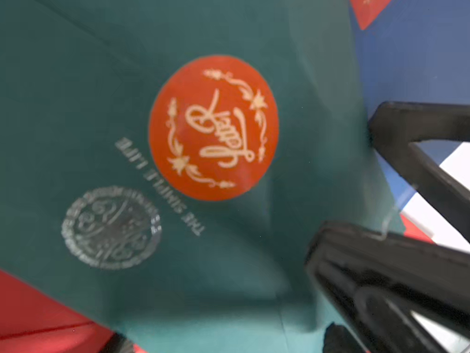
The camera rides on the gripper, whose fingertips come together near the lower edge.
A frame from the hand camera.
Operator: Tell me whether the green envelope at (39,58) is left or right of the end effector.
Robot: Left.
